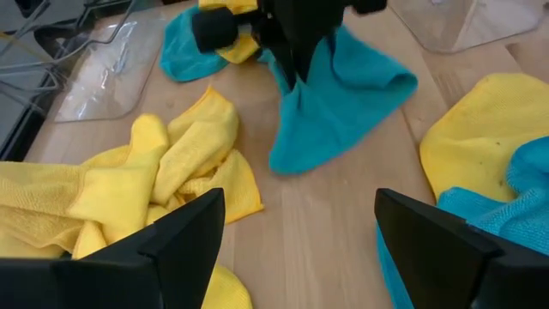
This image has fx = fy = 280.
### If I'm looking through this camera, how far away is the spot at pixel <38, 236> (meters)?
In this image, the depth of the spot at pixel <38, 236> is roughly 0.250 meters.

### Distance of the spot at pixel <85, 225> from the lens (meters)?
The spot at pixel <85, 225> is at a depth of 0.249 meters.

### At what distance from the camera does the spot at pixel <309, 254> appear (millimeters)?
The spot at pixel <309, 254> appears at a camera distance of 245 millimeters.

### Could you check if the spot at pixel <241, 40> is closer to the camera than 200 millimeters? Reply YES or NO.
NO.

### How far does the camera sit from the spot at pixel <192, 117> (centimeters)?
Along the camera's viewing axis, the spot at pixel <192, 117> is 34.7 centimeters out.

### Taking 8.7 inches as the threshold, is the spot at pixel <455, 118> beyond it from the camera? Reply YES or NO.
YES.

